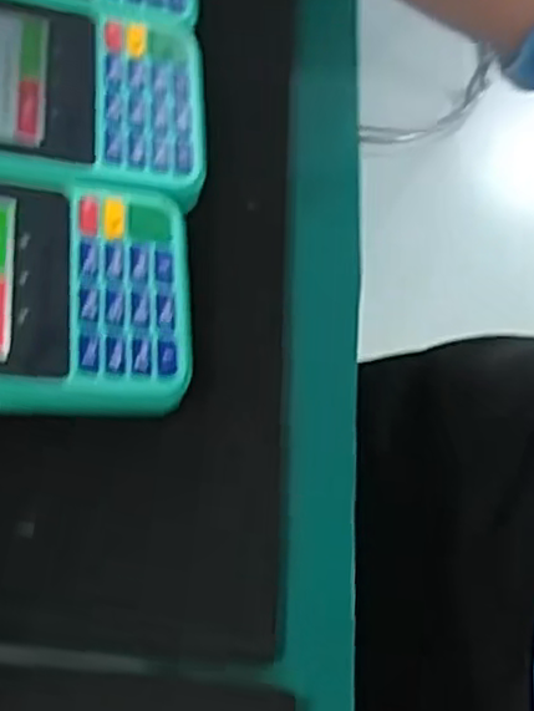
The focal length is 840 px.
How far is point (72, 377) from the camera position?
0.811ft

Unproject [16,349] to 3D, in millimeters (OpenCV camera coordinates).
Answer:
(-75, -2, 243)

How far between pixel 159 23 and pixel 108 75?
0.119 ft

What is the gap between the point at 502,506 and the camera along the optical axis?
0.467 m

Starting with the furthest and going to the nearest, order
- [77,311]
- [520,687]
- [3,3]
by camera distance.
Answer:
[520,687]
[3,3]
[77,311]

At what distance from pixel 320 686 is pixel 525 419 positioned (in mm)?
253

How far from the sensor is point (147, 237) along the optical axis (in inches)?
10.78

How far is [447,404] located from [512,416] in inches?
1.34

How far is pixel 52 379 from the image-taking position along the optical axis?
245mm

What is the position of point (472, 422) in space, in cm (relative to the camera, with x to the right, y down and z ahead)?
(11.1, 3.6, 47.2)

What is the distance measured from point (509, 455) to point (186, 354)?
0.261 metres

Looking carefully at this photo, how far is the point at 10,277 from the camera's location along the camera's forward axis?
25.0cm

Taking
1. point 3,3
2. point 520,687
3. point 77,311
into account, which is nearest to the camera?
point 77,311

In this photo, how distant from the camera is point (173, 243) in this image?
0.278 m

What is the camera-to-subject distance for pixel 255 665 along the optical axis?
0.855ft

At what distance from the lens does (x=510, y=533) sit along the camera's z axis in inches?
18.33

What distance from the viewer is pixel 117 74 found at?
0.289 meters

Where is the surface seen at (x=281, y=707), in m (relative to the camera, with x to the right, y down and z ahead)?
(0.004, 0.103, 0.253)

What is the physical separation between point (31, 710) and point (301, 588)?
9.0cm

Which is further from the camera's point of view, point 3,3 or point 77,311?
point 3,3

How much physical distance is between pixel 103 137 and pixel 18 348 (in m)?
0.081

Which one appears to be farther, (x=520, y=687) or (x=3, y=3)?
(x=520, y=687)

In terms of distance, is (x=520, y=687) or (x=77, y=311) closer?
(x=77, y=311)
